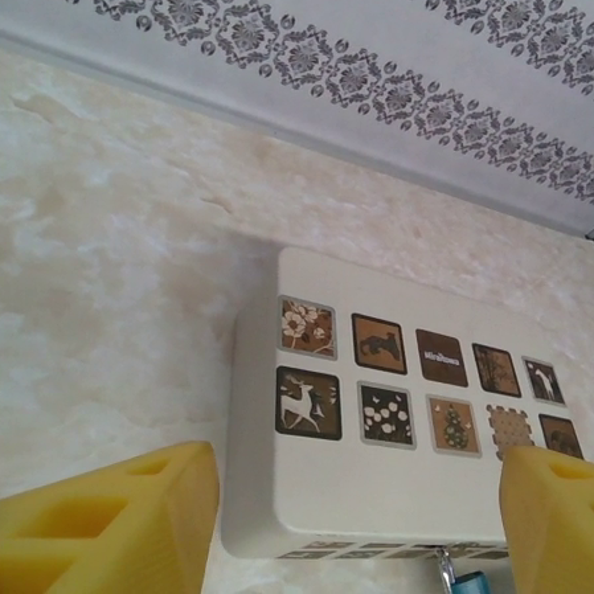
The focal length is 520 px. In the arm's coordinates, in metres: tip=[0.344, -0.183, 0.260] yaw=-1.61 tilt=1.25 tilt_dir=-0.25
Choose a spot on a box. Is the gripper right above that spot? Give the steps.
Box: pixel (390, 409)
Spot straight below the gripper: below the image
Error right in the image ≈ 0.117 m
Error up in the image ≈ 0.115 m
Image right, in the arm's axes = (cos(yaw), sin(yaw)) = (cos(-1.61), sin(-1.61)) = (-0.039, -0.999)
Image up, in the arm's axes = (-sin(yaw), cos(yaw)) = (0.999, -0.039)
Move = error right × image right + error up × image up = 0.117 × (-0.039, -0.999) + 0.115 × (0.999, -0.039) = (0.110, -0.121) m
Target = tip + move = (0.344, -0.183) + (0.110, -0.121) = (0.454, -0.304) m
Length of the move = √(0.110² + (-0.121)²) = 0.164 m
Lined up (within 0.02 m)? 0.164 ≥ 0.02, so no
